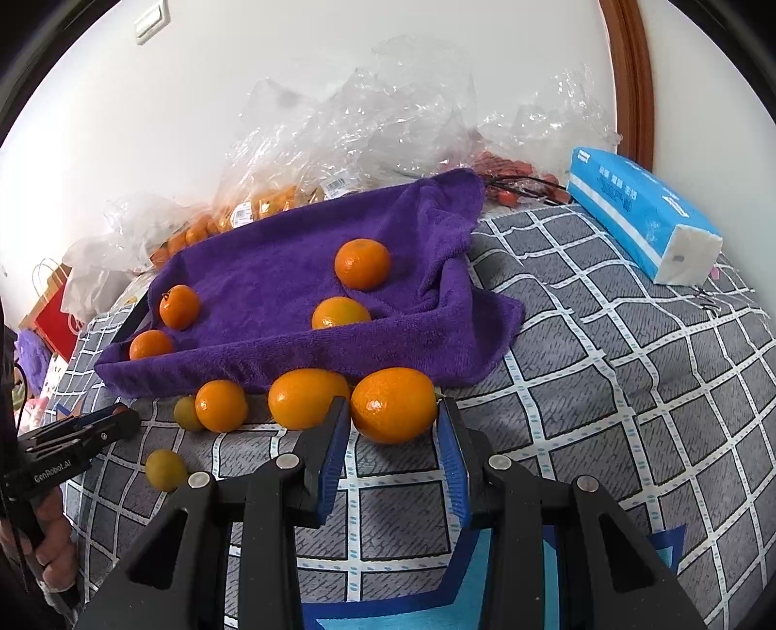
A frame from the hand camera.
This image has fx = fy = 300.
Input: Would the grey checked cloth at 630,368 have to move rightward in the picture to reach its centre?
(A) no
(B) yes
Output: (A) no
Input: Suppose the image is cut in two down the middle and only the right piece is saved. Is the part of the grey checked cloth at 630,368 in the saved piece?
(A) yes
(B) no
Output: (A) yes
